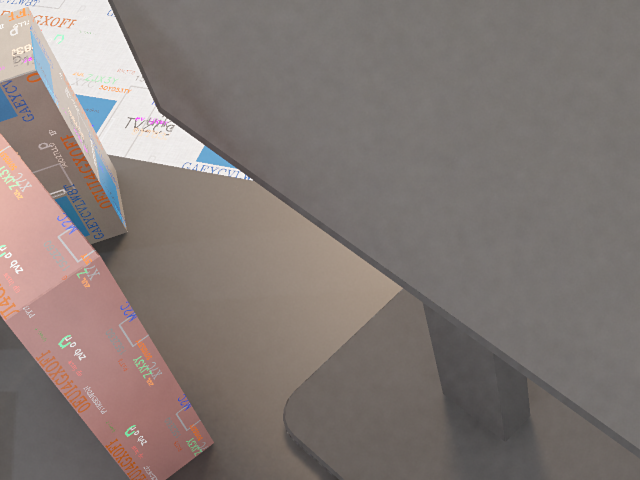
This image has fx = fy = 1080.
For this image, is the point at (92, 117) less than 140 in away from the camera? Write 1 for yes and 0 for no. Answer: 1
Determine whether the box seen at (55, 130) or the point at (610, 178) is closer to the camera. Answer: The point at (610, 178) is closer.
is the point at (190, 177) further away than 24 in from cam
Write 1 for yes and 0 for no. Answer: 1
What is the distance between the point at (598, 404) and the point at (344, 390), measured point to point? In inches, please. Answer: Close to 10.0 in.
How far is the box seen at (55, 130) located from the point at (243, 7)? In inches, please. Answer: My estimate is 12.1 in.
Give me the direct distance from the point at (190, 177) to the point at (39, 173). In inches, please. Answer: About 5.6 in.
